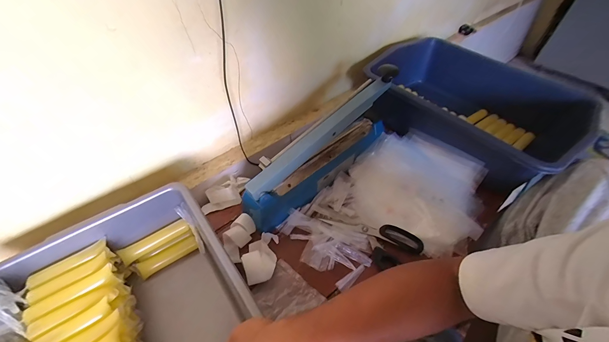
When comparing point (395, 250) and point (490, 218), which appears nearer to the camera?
point (395, 250)

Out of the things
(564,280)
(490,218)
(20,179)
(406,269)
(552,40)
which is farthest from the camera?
(552,40)

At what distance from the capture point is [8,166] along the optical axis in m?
0.412

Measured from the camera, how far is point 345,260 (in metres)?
0.505

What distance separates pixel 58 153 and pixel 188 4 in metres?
0.331

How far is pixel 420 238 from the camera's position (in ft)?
1.786

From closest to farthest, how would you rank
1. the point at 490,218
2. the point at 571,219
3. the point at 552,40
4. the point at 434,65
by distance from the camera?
the point at 571,219
the point at 490,218
the point at 434,65
the point at 552,40

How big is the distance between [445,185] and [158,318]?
2.120ft

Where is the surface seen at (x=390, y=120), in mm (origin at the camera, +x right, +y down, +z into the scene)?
(240, -140, 747)

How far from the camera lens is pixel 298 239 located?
541 millimetres

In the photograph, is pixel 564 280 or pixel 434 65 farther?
pixel 434 65

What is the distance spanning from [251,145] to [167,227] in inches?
10.46

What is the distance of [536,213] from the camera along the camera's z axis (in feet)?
1.753

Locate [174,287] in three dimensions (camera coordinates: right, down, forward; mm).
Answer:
(-236, 212, 486)

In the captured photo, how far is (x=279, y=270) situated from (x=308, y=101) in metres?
0.476

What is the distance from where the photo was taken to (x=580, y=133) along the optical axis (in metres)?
0.713

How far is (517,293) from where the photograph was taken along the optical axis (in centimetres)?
27.1

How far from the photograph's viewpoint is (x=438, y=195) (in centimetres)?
61.0

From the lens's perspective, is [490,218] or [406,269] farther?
[490,218]

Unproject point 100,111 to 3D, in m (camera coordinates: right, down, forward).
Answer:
(-0.354, -0.103, 0.467)

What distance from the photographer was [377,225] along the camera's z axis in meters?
0.564

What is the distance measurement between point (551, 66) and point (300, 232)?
2371mm

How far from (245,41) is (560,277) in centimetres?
55.8
